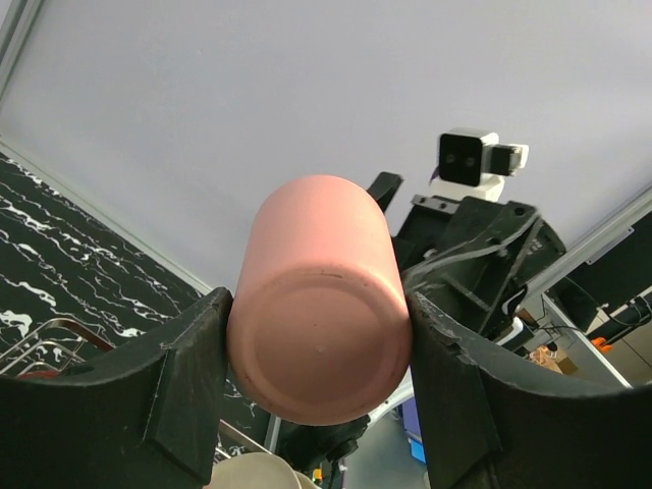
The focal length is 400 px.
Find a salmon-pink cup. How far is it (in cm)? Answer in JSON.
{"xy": [320, 333], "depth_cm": 12.3}
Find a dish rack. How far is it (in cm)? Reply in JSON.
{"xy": [62, 343], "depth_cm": 50.6}
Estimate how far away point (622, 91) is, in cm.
67.6
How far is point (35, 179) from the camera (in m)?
0.67
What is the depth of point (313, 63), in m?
0.68
